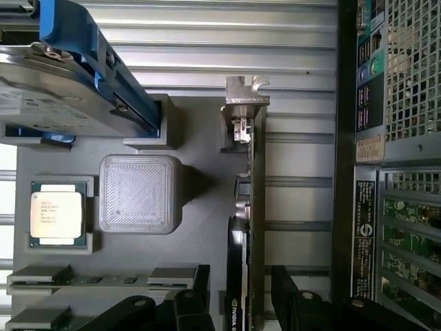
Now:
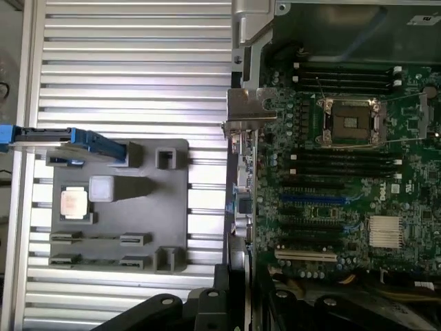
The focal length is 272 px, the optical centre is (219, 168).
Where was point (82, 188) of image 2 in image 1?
[71, 187]
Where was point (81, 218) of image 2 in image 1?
[71, 243]
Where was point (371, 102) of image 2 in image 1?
out of view
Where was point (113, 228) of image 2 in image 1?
[131, 260]
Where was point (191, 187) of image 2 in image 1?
[271, 185]
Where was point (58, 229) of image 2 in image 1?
[26, 265]
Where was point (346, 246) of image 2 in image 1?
out of view
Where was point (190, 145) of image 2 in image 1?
[269, 110]
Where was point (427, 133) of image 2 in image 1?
out of view
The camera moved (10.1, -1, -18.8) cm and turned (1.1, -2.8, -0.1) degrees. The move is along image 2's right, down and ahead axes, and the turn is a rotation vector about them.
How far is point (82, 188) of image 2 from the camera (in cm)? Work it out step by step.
In image 1: (71, 187)
Lens distortion: small
Corrected for the turn = (71, 187) rotated by (-1.1, 2.8, 0.1) degrees = (88, 191)
Disparity in x = 88 - 82 = 6 px, too small to triangulate
Depth by eye ≈ 41.4 cm
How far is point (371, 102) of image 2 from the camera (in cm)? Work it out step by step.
In image 1: out of view, so can't triangulate
Depth by eye ≈ 40.3 cm
